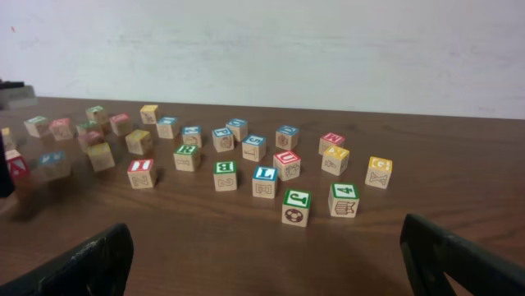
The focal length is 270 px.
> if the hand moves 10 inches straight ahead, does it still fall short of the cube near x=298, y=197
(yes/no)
No
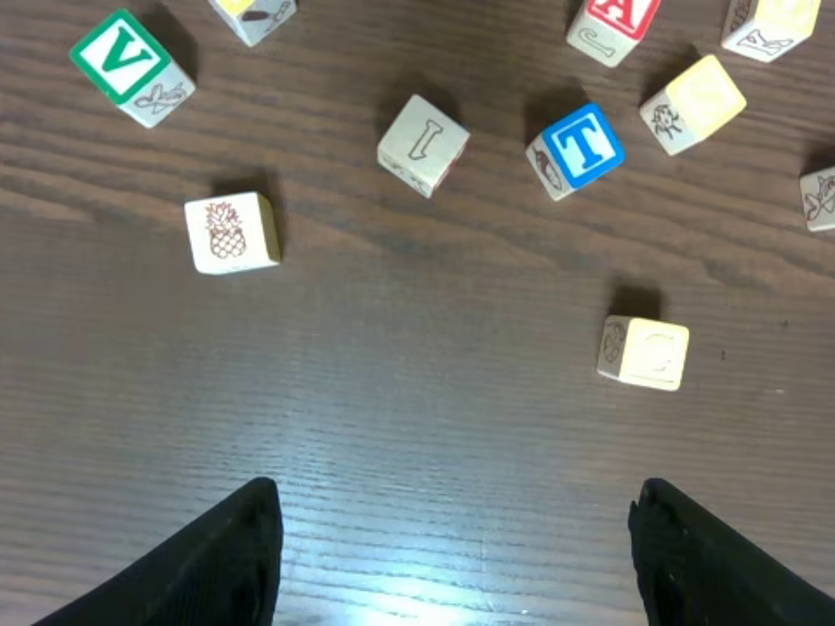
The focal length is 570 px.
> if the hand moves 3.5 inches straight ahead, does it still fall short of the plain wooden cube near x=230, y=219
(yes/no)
Yes
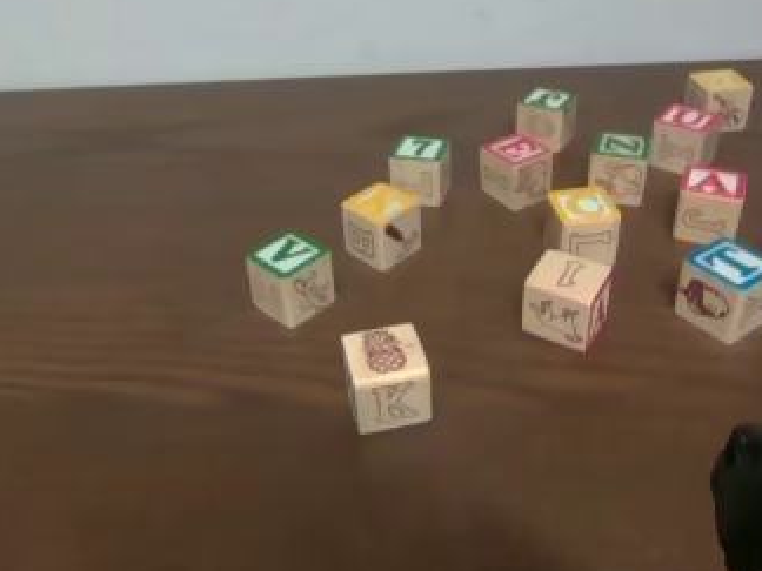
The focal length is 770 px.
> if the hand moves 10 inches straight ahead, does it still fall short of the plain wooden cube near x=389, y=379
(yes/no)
No
